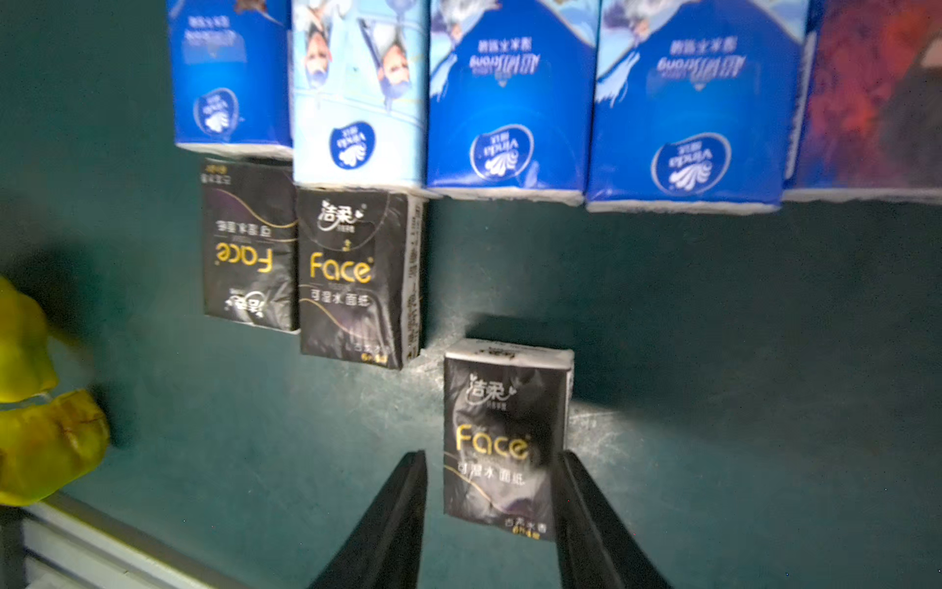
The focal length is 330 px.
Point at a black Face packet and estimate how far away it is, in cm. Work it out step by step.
Pixel: (508, 385)
Edges: (444, 432), (563, 446)
Apparent size = √((563 - 444)² + (446 - 432)²) = 120 px
Real size ≈ 4.1 cm
Distance = focal length × real size / apparent size = 330 × 4.1 / 120 = 11.3 cm
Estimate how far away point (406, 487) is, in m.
0.078
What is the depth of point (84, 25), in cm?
16.3
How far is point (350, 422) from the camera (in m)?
0.157
